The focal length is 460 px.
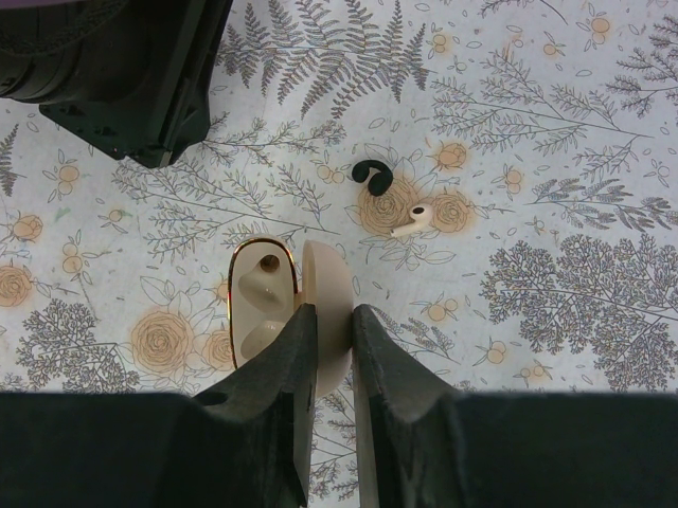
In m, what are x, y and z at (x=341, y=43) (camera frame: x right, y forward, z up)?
(0.002, 0.319, 0.146)

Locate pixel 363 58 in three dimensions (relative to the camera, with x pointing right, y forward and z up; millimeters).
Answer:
(17, 318, 135)

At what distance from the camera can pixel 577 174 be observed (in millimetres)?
314

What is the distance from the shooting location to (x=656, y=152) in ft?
1.043

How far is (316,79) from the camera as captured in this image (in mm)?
315

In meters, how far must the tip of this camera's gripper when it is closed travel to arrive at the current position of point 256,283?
0.029

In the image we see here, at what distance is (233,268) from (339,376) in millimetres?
50

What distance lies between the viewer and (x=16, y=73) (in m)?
0.149

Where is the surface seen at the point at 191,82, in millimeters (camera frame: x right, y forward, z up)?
(-71, 220, 83)

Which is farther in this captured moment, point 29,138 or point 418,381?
point 29,138

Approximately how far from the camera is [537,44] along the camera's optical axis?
323 millimetres

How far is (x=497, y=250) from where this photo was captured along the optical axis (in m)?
0.307

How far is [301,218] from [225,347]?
0.320ft

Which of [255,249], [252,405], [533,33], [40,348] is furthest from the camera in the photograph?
[533,33]

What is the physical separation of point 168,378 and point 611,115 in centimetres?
34.9

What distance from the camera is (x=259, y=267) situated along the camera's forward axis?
15.5cm

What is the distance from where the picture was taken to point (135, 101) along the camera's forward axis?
8.08 inches

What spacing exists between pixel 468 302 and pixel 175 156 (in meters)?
0.203

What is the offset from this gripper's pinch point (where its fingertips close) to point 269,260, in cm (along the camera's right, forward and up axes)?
(-2.2, 0.8, 1.8)

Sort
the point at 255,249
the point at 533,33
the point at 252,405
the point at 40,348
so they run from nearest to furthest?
the point at 252,405
the point at 255,249
the point at 40,348
the point at 533,33

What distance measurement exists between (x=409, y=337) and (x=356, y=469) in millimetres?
91

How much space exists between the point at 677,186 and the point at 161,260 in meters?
0.355

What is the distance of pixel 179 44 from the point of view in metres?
0.196

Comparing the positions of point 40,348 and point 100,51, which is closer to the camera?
point 100,51

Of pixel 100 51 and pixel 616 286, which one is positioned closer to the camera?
pixel 100 51

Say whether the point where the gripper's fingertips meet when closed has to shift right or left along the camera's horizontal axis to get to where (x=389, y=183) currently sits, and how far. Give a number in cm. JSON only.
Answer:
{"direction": "right", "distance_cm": 3.4}

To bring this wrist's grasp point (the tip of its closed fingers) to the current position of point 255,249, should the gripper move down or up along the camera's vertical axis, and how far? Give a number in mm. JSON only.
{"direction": "up", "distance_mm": 22}
